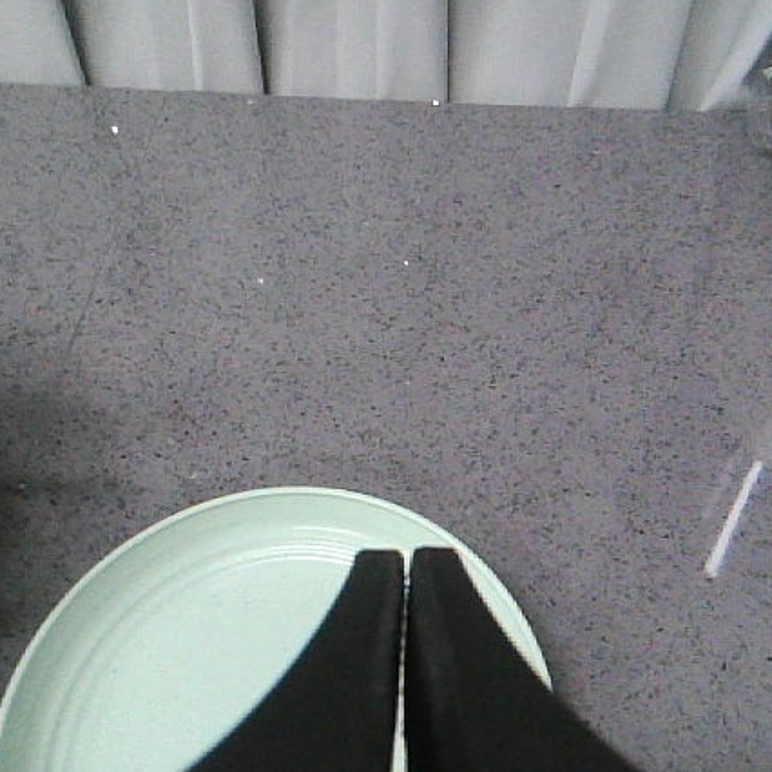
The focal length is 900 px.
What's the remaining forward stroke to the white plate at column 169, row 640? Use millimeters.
Around 197 millimeters to go.
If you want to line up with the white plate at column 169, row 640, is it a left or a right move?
Left, that's it.
